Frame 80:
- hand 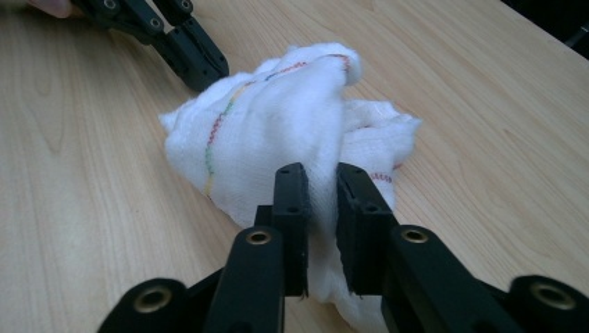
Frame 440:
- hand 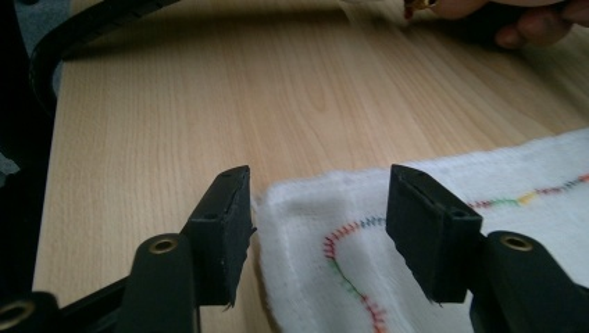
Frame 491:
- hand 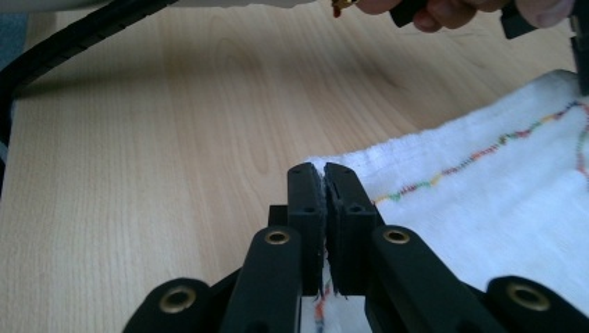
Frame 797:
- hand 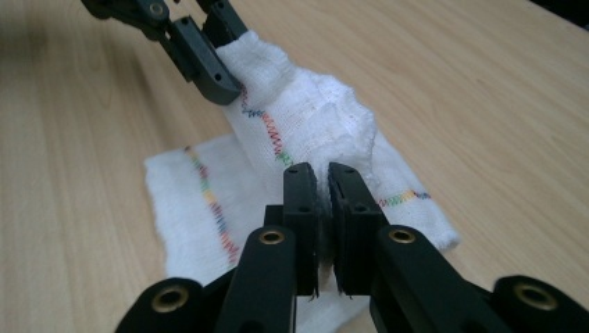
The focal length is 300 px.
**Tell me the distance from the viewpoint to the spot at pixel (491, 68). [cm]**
From the look of it, the spot at pixel (491, 68) is 28.2 cm from the camera.

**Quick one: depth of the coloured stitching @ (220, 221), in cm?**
The estimated depth of the coloured stitching @ (220, 221) from the camera is 17.8 cm.

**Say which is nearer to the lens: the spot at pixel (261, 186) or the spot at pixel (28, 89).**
Comparing how far the spot at pixel (261, 186) and the spot at pixel (28, 89) are from the camera, the nearer is the spot at pixel (261, 186).

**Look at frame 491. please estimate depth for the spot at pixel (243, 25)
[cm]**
The camera's distance to the spot at pixel (243, 25) comes out to 24.7 cm.

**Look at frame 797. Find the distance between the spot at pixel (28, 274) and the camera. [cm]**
The distance from the camera to the spot at pixel (28, 274) is 15.5 cm.

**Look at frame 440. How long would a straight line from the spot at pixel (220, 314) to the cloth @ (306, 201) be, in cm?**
distance from the spot at pixel (220, 314) to the cloth @ (306, 201) is roughly 5.4 cm

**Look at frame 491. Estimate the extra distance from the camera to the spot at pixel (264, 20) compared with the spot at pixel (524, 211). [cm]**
The range offset of the spot at pixel (264, 20) beyond the spot at pixel (524, 211) is 6.8 cm.

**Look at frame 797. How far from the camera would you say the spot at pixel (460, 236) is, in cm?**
The distance between the lens and the spot at pixel (460, 236) is 18.1 cm.

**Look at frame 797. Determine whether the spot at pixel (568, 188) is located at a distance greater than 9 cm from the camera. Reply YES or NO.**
YES.

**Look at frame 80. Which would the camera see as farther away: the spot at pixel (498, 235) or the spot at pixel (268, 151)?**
When the spot at pixel (498, 235) and the spot at pixel (268, 151) are compared by camera distance, the farther is the spot at pixel (498, 235).

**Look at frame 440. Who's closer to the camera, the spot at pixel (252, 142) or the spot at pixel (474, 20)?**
Checking the spot at pixel (252, 142) against the spot at pixel (474, 20), the one with less depth is the spot at pixel (252, 142).

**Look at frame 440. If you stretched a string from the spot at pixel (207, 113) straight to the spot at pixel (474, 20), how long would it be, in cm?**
distance from the spot at pixel (207, 113) to the spot at pixel (474, 20) is roughly 18.0 cm

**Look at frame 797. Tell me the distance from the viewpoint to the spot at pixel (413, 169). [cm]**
The depth of the spot at pixel (413, 169) is 20.8 cm.

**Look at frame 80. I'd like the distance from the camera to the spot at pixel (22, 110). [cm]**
The range from the camera to the spot at pixel (22, 110) is 18.3 cm.

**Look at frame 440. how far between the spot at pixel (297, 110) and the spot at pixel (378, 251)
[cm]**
A straight line from the spot at pixel (297, 110) to the spot at pixel (378, 251) would be 7.9 cm long.

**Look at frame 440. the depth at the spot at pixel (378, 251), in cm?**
The camera depth at the spot at pixel (378, 251) is 12.2 cm.

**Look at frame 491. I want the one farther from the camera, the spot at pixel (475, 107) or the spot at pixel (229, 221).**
Of the spot at pixel (475, 107) and the spot at pixel (229, 221), the more remote from the camera is the spot at pixel (475, 107).

